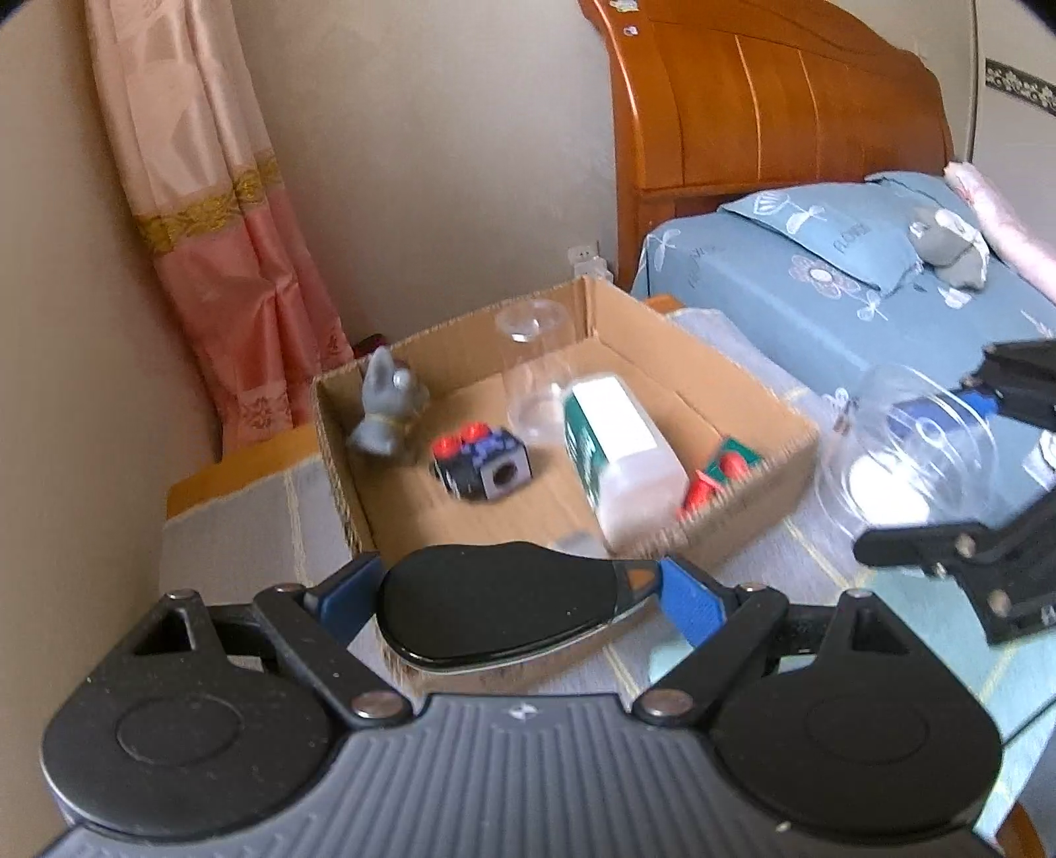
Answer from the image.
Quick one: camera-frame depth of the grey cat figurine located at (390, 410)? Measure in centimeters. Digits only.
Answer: 32.1
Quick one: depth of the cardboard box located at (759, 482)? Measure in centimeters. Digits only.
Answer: 22.4
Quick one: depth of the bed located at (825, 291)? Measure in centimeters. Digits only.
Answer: 71.5
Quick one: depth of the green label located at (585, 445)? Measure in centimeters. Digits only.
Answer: 26.4
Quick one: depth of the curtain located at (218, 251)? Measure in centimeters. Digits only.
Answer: 53.1
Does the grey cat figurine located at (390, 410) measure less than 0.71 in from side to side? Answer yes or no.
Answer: No
